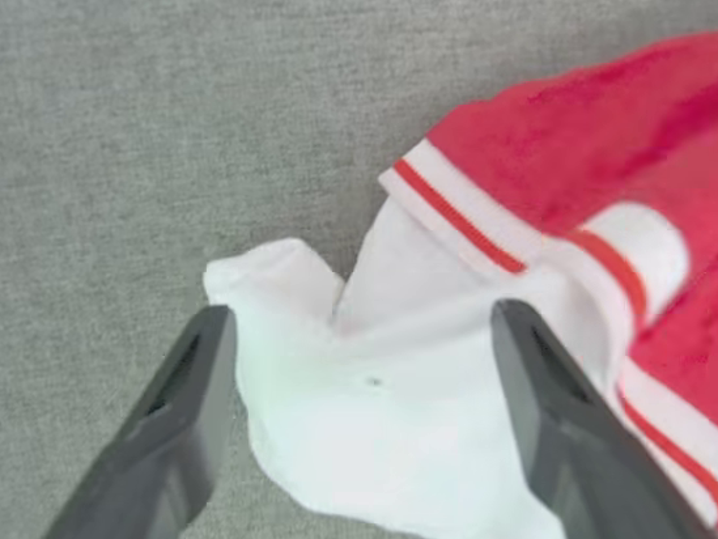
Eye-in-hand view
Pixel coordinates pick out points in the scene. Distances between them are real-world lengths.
(1) Can you measure the spot at 602,140 to the spot at 134,75?
Solution: About 11.4 cm.
(2) Between the spot at 705,100 and the spot at 55,368, how far is it?
Solution: About 17.0 cm.
(3) I'd like to know which is nearer the camera: the spot at 191,272 or the spot at 705,100.
Solution: The spot at 705,100.
(4) Work out how far the spot at 602,140 is from the camera's viewpoint.
Solution: About 14.3 cm.
